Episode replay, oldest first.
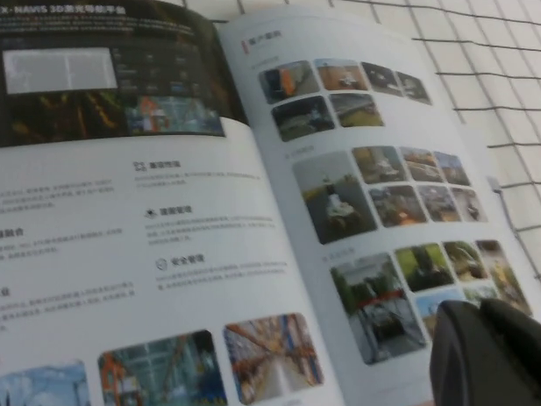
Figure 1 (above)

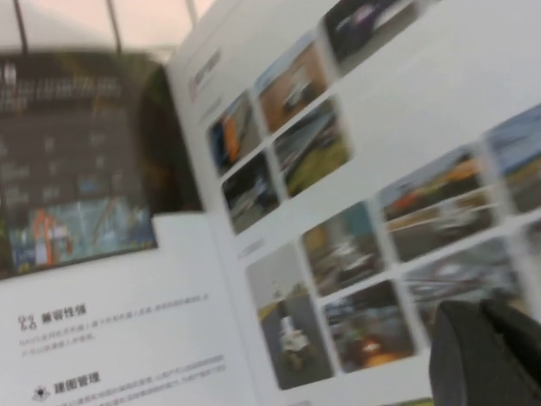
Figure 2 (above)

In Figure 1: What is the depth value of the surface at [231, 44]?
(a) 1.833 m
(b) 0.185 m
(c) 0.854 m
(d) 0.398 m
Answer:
(d) 0.398 m
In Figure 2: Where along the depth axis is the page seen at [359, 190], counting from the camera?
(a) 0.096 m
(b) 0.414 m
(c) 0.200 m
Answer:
(c) 0.200 m
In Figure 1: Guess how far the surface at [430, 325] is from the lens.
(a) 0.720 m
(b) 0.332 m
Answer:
(b) 0.332 m
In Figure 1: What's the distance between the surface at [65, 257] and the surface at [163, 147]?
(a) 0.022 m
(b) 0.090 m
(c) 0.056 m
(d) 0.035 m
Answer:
(b) 0.090 m
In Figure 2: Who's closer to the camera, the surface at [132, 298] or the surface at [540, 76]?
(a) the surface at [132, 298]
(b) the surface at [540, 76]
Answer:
(b) the surface at [540, 76]
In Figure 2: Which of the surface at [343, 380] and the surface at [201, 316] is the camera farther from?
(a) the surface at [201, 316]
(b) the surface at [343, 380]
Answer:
(a) the surface at [201, 316]
